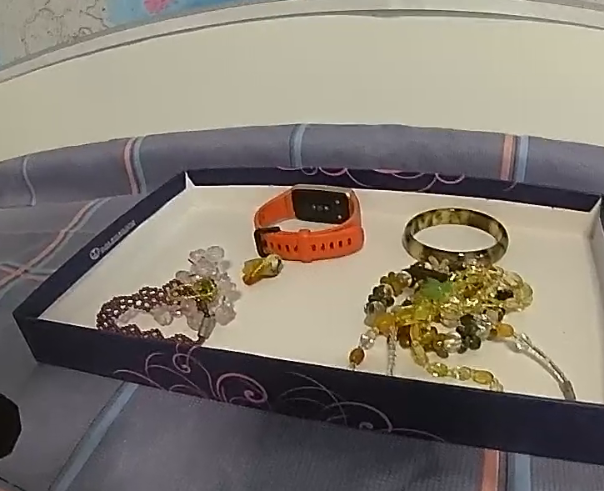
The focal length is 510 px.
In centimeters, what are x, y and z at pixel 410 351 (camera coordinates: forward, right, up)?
(21.8, 4.8, -4.6)

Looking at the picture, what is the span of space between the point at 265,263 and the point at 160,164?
23.2cm

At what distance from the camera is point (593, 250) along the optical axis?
0.907ft

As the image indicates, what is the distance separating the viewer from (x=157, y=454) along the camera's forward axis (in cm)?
18.6

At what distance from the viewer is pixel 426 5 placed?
1.145 feet

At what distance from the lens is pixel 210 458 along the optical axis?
18.1 centimetres

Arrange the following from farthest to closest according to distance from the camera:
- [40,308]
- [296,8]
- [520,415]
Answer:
[296,8] → [40,308] → [520,415]

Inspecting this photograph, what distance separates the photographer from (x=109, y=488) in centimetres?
17.3

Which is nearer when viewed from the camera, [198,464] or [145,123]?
[198,464]

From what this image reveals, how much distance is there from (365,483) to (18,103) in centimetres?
57.4

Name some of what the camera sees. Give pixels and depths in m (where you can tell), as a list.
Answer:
- purple bead bracelet [136, 309]
- mottled bangle [456, 232]
- orange smartwatch [311, 226]
- gold pendant [262, 268]: 0.281 m
- shallow dark blue box [327, 407]: 0.184 m

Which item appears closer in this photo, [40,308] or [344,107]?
[40,308]

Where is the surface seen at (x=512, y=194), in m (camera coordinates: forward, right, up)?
(0.302, 0.130, 0.036)

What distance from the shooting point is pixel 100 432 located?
201mm

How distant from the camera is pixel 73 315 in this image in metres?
0.27

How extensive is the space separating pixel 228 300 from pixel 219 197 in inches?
5.18

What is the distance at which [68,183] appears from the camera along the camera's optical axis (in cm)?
50.8

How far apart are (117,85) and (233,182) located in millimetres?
203
